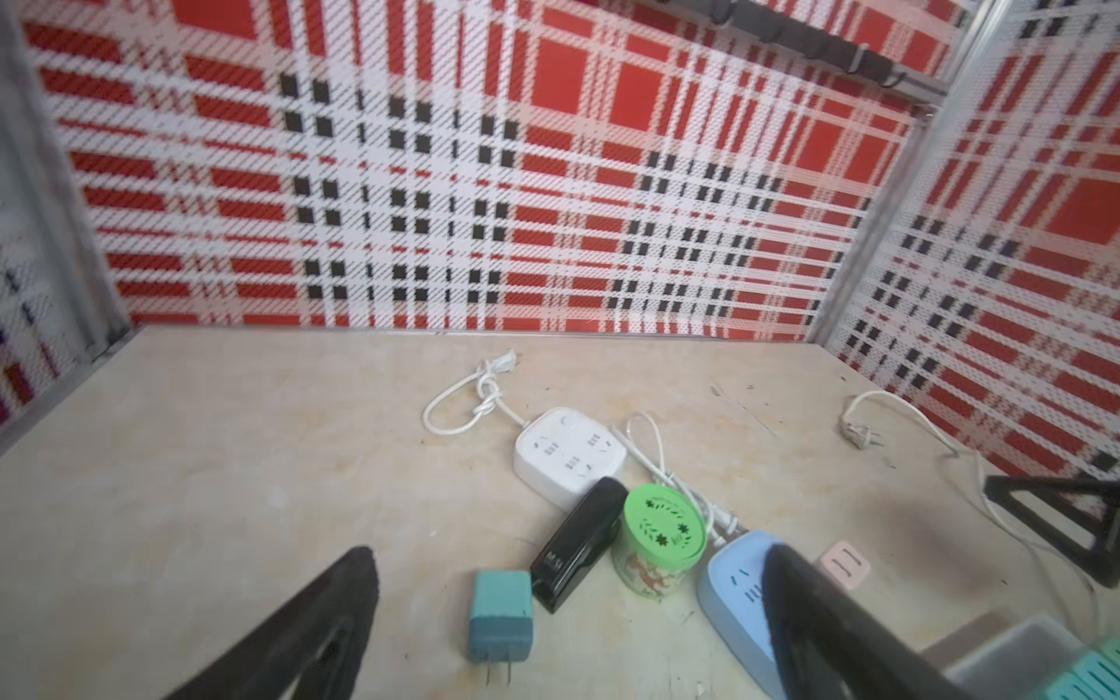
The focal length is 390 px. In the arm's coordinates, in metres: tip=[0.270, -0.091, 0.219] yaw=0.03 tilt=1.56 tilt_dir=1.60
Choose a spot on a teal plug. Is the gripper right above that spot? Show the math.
Teal plug: at (501, 613)
Spot straight below the gripper: below the picture
Error right in the picture ≈ -0.010 m
Error up in the picture ≈ 0.094 m
Picture right, in the arm's axes = (cos(yaw), sin(yaw)) = (cos(0.03), sin(0.03)) = (1.000, 0.030)
Picture up, in the arm's axes = (-sin(yaw), cos(yaw)) = (-0.030, 1.000)
Move = error right · picture right + error up · picture up = -0.010 · (1.000, 0.030) + 0.094 · (-0.030, 1.000) = (-0.013, 0.094) m
Goal = tip + move = (0.270, -0.091) + (-0.013, 0.094) = (0.257, 0.003) m
Length of the move = √((-0.013)² + 0.094²) = 0.095 m
Lined up (within 0.02 m)? 0.095 ≥ 0.02, so no
